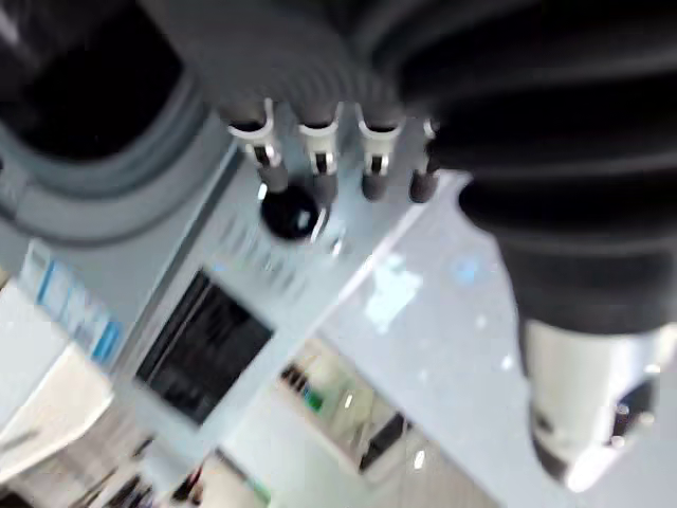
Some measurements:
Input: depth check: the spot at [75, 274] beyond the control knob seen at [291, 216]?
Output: Yes
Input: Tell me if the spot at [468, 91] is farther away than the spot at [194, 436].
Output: No
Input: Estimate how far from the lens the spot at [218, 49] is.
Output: The depth of the spot at [218, 49] is 3.6 in.
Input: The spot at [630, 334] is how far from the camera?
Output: The estimated depth of the spot at [630, 334] from the camera is 3.3 in.
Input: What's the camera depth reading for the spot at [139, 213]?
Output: By my estimate, the spot at [139, 213] is 11.0 in from the camera.
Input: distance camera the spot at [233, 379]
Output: The distance between the lens and the spot at [233, 379] is 11.8 in.
